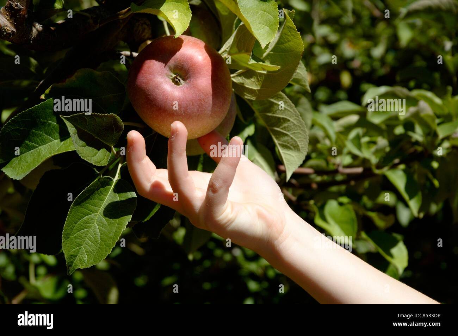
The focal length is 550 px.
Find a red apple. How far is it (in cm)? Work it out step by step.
Pixel: (180, 85)
Endpoints: (132, 64), (228, 106)
Size in pixels = √((228 - 132)² + (106 - 64)²) = 105 px
True size ≈ 7.4 cm
Distance = focal length × true size / size in pixels = 550 × 7.4 / 105 = 38.8 cm
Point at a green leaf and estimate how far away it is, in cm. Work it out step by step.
Pixel: (96, 222)
Endpoints: (67, 271), (121, 180)
Size in pixels = √((121 - 67)² + (271 - 180)²) = 106 px
True size ≈ 7.2 cm
Distance = focal length × true size / size in pixels = 550 × 7.2 / 106 = 37.4 cm
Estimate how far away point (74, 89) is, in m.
0.391
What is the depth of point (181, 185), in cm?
37.2
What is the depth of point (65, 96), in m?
0.388
